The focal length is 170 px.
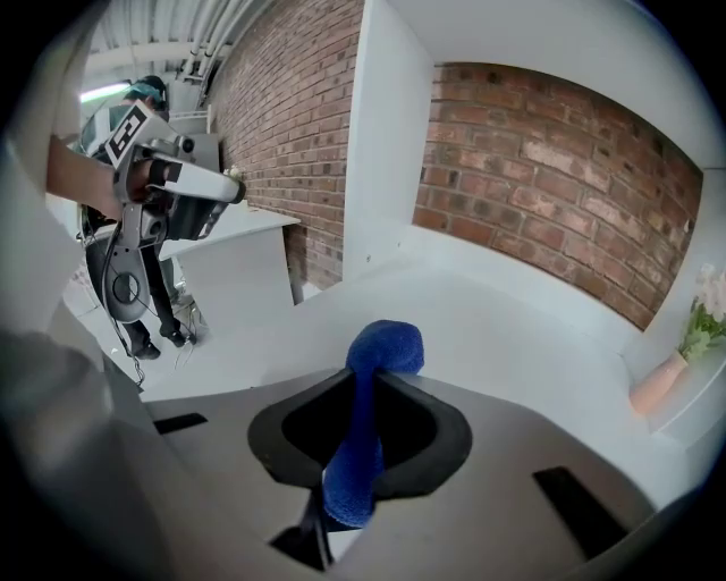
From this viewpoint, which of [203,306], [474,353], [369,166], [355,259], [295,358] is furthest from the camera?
[203,306]

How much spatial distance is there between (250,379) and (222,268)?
68.0 centimetres

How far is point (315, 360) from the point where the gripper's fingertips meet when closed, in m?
0.085

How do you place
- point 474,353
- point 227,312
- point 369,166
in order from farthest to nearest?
1. point 227,312
2. point 369,166
3. point 474,353

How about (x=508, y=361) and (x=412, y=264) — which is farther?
(x=412, y=264)

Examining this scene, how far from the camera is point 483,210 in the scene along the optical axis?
0.366m

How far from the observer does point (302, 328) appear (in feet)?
0.687

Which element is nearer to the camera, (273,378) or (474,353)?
(273,378)

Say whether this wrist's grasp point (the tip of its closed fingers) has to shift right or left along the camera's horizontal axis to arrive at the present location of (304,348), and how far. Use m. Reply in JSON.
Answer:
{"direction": "left", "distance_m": 0.062}

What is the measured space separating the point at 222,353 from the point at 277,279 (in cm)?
74.2

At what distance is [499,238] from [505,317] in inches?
8.77

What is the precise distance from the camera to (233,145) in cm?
107.7

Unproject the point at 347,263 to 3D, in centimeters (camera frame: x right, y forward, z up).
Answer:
(-3.0, 29.6, 3.9)

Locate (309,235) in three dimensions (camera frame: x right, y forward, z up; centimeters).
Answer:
(-28.4, 84.0, 25.9)

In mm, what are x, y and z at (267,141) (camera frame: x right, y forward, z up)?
(-581, 766, 864)

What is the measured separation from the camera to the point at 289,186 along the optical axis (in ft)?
2.588

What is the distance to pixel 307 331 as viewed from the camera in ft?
0.675

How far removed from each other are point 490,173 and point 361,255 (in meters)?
0.378

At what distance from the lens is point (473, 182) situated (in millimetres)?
353

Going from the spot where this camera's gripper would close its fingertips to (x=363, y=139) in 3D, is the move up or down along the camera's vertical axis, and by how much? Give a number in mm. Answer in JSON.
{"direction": "up", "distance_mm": 255}

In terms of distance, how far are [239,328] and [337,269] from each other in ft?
1.968

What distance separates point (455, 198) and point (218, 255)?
84.8 cm

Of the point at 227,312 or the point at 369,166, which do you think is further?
the point at 227,312

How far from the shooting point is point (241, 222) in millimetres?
728

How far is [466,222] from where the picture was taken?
1.330ft

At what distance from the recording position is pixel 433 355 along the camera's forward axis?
0.191 meters

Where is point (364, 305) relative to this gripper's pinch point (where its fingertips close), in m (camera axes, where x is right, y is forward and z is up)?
(0.007, 0.155, 0.023)
